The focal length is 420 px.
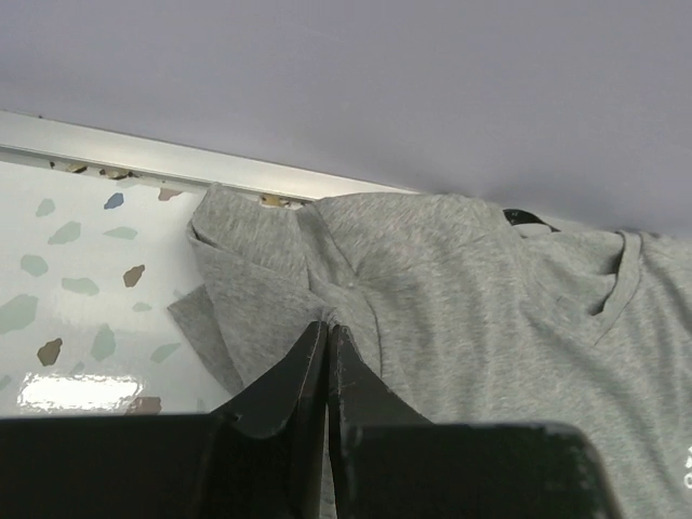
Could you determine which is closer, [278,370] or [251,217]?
[278,370]

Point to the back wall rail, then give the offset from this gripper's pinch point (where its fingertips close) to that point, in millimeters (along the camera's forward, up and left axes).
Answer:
[131,162], offset (90, 82, 118)

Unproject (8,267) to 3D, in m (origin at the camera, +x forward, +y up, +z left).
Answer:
(0.193, -0.002, 0.160)

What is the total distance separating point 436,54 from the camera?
18.2 cm

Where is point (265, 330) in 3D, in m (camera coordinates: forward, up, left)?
(0.189, -0.030, 0.039)

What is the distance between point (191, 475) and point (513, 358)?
0.274 meters

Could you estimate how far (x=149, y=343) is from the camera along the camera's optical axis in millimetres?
205

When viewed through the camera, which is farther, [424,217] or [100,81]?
[424,217]

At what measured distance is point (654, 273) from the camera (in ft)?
1.061

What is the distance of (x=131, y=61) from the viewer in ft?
0.618

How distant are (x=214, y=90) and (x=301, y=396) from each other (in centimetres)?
17.6

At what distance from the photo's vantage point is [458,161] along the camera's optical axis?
269 millimetres

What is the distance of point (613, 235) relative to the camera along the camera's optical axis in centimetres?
32.2

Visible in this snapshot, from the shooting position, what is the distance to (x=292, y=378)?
94mm

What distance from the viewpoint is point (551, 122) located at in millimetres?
227

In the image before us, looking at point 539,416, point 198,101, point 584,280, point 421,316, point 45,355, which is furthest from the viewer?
point 584,280

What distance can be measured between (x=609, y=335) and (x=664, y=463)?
0.097 metres

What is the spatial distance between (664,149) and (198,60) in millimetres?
265
